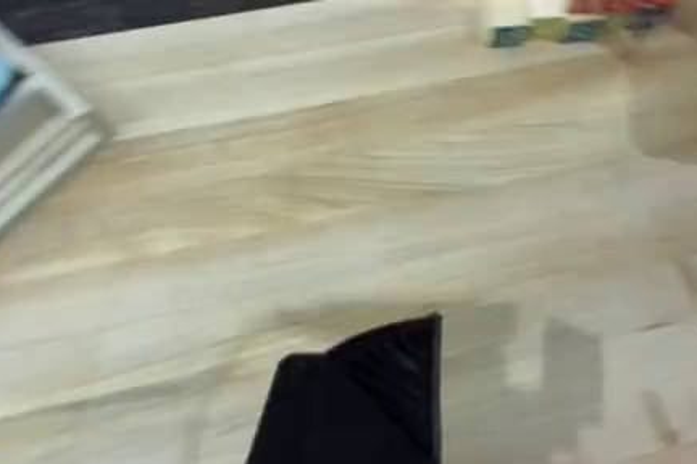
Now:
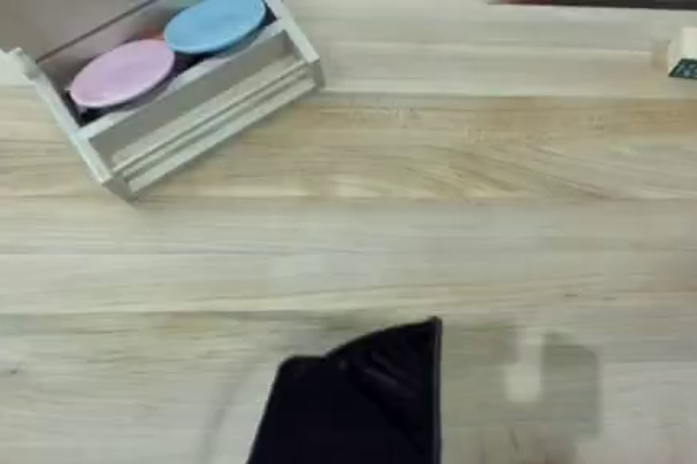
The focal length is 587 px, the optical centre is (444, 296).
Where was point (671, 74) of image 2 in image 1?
[491, 46]
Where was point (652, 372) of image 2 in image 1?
[530, 367]
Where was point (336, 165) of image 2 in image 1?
[147, 219]
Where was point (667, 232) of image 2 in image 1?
[519, 216]
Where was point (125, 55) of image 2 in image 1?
out of view
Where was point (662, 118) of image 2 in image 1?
[493, 95]
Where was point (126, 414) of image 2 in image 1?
out of view
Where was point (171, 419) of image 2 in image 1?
out of view
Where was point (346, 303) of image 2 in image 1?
[187, 369]
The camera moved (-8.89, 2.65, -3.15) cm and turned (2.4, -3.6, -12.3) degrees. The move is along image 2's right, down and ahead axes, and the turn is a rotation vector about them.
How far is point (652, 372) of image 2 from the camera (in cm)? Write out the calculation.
In image 1: (530, 367)
Lens distortion: small
With the camera's turn undone = (530, 367) rotated by (-2.4, 3.6, 12.3) degrees = (548, 414)
Disparity in x = 548 − 652 = -104 px
Pixels from centre = 548 − 444 = 104 px
Depth = (focal length × move right − pixels from centre × move ahead) / disparity = (587 × (-8.89) − 104 × (-3.15)) / (-104) = (-5218.43 − (-327.6)) / (-104) = -4890.83 / (-104) = 47.0 cm
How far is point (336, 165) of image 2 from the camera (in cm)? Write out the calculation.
In image 1: (147, 219)
Lens distortion: small
With the camera's turn undone = (147, 219) rotated by (-2.4, 3.6, 12.3) degrees = (213, 190)
Disparity in x = 213 − 336 = -123 px
Pixels from centre = 213 − 444 = -231 px
Depth = (focal length × move right − pixels from centre × move ahead) / disparity = (587 × (-8.89) − (-231) × (-3.15)) / (-123) = (-5218.43 − 727.65) / (-123) = -5946.08 / (-123) = 48.3 cm
